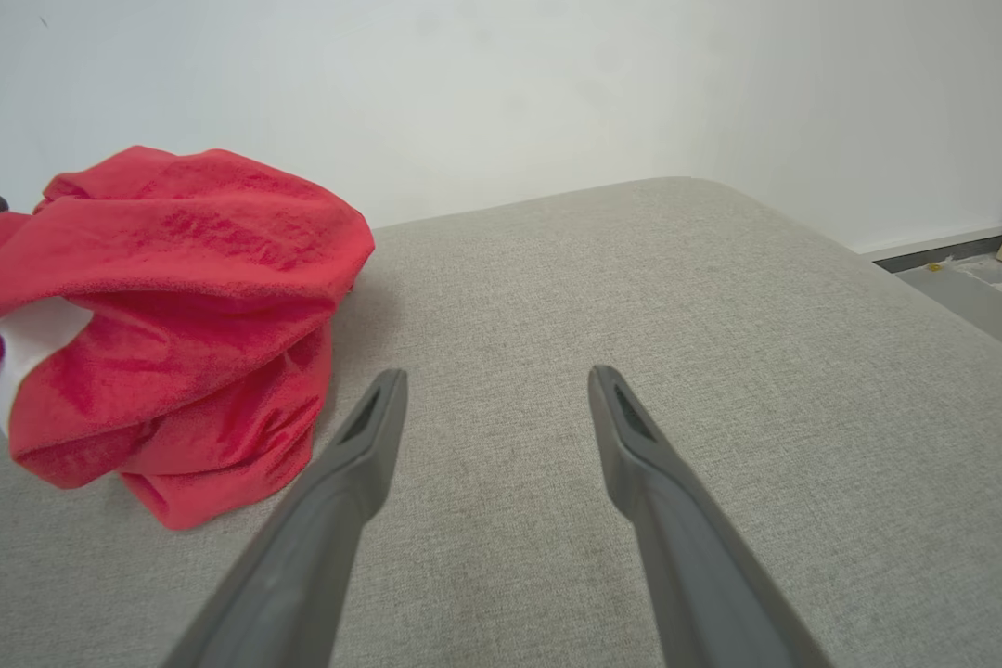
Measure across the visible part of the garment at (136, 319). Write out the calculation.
Actual size ≈ 15.7 cm
Edge pixels: (73, 488), (198, 154)
Size in the image = sqrt((198 - 73)^2 + (488 - 154)^2) = 357 px
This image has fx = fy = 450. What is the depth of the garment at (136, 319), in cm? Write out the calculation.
Depth = focal length * actual size / size in the image = 450 * 15.7 / 357 = 19.8 cm
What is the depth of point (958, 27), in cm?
63.5
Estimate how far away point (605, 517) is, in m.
0.191
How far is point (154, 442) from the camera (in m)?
0.194
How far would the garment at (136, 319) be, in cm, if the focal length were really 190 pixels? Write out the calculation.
Depth = focal length * actual size / size in the image = 190 * 15.7 / 357 = 8.4 cm
